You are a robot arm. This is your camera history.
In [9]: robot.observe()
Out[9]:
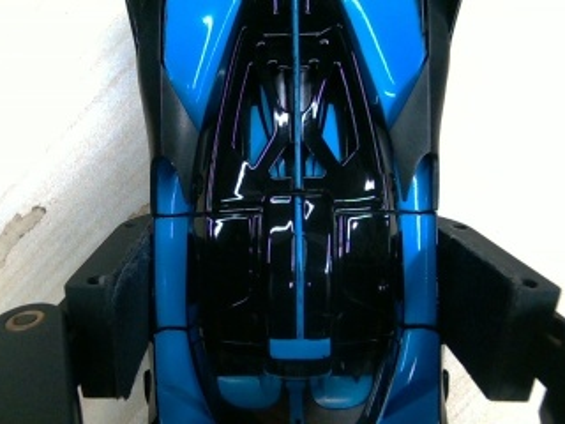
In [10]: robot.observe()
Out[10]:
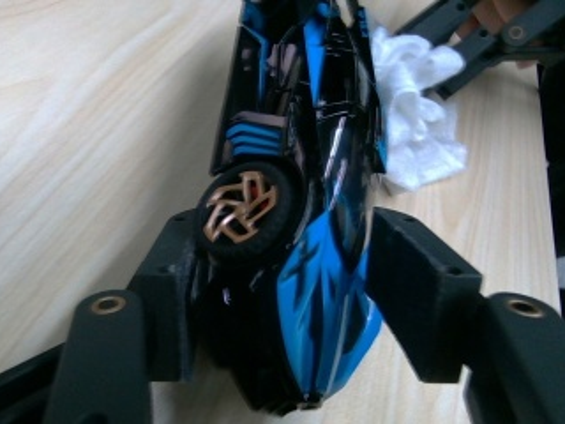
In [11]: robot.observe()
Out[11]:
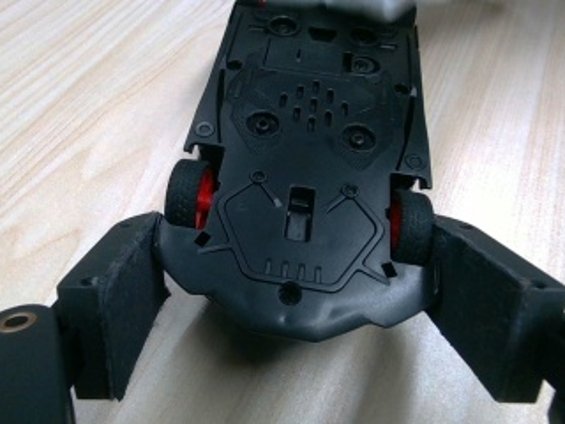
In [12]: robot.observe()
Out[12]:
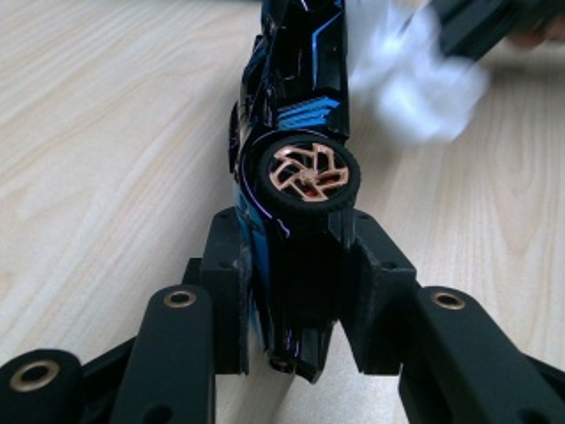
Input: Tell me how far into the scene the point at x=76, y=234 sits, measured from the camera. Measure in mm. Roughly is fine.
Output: 134 mm or so.
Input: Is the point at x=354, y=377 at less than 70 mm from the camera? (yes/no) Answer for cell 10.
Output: No.
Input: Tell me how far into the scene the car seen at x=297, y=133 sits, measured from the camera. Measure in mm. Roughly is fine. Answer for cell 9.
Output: The car seen at x=297, y=133 sits about 67 mm away.
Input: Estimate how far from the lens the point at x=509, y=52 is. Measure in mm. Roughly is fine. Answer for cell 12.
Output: Around 270 mm.
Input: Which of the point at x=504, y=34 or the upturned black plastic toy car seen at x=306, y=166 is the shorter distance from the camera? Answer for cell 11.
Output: Closer: the upturned black plastic toy car seen at x=306, y=166
